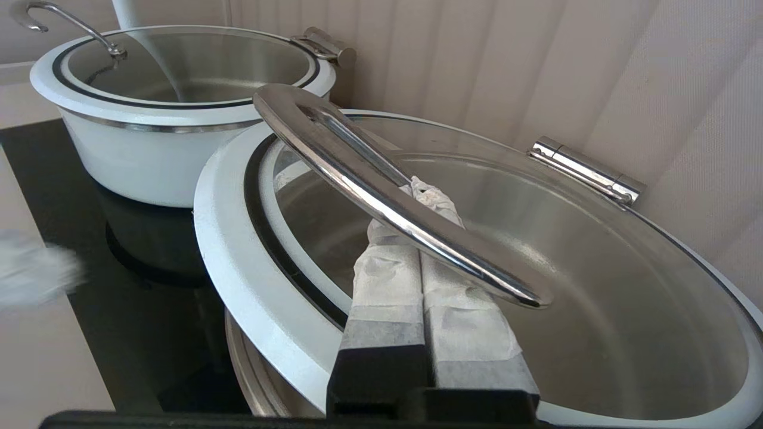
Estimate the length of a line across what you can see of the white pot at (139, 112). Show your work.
Actual size ≈ 28.5 cm
Edges: (82, 160), (240, 29)
Apparent size = √((240 − 82)² + (160 − 29)²) = 205 px
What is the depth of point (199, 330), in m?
0.326
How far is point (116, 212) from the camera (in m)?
0.432
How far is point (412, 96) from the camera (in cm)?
56.3
